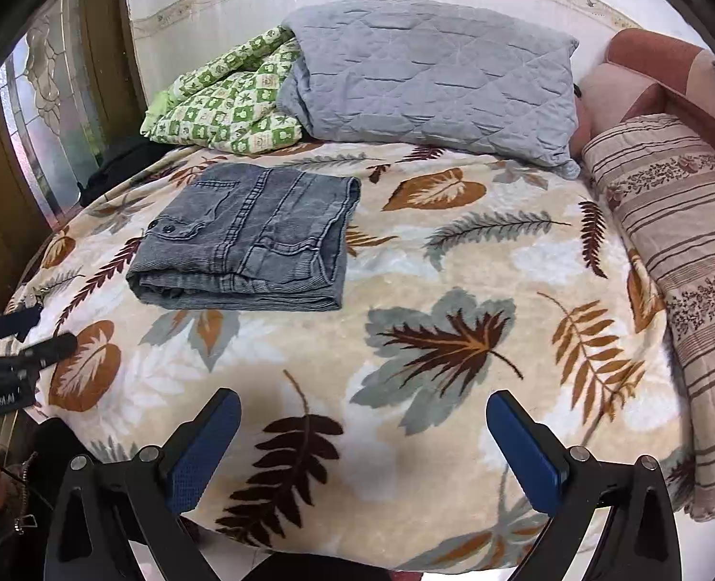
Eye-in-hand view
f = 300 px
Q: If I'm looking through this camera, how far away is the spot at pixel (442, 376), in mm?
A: It's about 220mm away.
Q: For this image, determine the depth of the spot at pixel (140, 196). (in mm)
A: Around 456mm.
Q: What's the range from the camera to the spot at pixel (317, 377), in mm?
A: The camera is 221mm from the spot at pixel (317, 377).
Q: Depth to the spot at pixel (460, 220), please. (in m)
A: Somewhere near 0.357m.
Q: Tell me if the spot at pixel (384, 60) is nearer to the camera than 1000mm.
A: yes
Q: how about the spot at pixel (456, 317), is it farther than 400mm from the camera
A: no
